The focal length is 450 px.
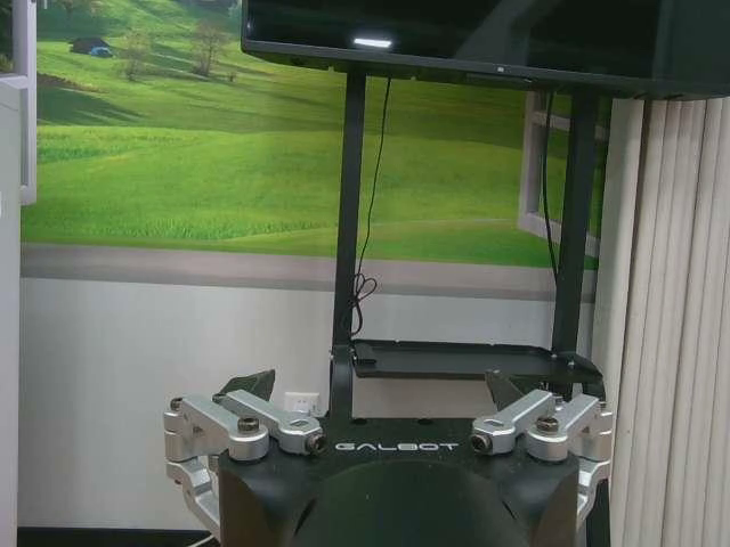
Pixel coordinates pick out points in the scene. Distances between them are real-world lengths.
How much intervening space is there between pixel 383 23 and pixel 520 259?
2.075 feet

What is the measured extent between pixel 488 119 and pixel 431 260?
37.2 cm

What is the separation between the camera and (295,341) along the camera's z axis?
1.11 m

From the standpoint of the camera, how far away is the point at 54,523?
1.11 metres

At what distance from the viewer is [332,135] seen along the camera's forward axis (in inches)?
42.16

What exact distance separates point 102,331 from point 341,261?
2.053 ft

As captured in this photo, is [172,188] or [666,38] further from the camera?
[172,188]

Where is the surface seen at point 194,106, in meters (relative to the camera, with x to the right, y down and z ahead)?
(-0.388, -0.405, 1.049)

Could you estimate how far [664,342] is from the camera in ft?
3.28

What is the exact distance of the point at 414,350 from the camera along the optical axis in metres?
0.99

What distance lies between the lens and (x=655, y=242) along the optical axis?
0.98 metres

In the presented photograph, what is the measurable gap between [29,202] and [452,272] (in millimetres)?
1027

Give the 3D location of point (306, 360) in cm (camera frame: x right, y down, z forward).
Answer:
(-13.1, 20.8, 111.1)

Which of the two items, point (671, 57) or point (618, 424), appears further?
point (618, 424)

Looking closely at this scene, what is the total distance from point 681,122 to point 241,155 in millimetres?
996

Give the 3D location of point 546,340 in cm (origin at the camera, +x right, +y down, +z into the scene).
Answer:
(48.3, 16.2, 114.0)

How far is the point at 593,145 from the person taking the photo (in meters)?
0.98

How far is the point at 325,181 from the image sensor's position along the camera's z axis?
1.08m

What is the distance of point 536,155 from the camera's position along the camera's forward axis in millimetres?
1097

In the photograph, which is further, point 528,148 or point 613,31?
point 528,148

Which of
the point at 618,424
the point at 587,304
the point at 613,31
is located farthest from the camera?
the point at 587,304

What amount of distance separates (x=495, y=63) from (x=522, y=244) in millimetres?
452

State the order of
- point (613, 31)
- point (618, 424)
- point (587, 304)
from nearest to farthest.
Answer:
1. point (613, 31)
2. point (618, 424)
3. point (587, 304)
